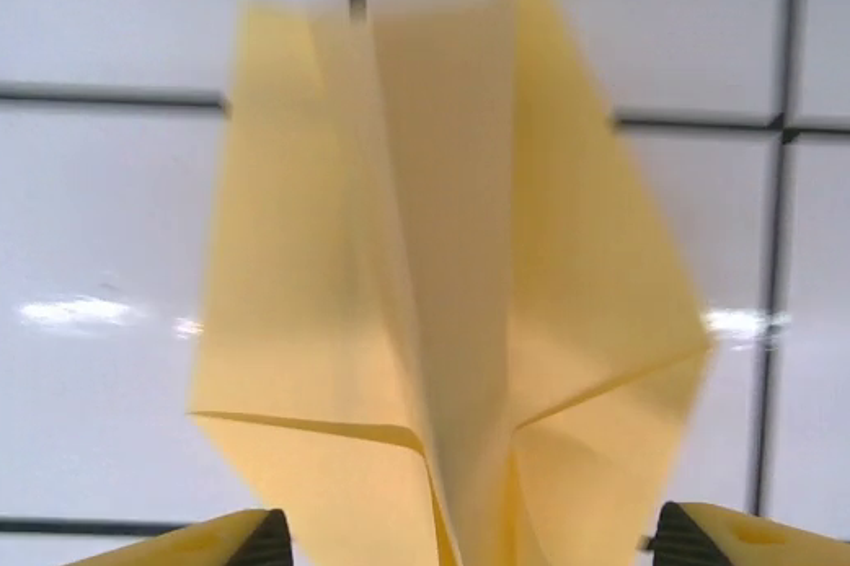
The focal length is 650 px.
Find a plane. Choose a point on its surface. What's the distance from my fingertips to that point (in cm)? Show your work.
Where the fingertips would meet: at (472, 540), depth ≈ 9.3 cm
Plane: at (459, 328), depth ≈ 14.6 cm
Forward = object depth − fingertip depth = 14.6 − 9.3 = 5.3 cm
Right of the fingertips ≈ -0.2 cm
Down from the fingertips ≈ -2.8 cm
Total distance = √(forward² + right² + down²) = √(5.3² + (-0.2)² + (-2.8)²) = 6.0 cm
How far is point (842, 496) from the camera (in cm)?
15.6
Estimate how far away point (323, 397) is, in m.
0.15
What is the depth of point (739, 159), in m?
0.15
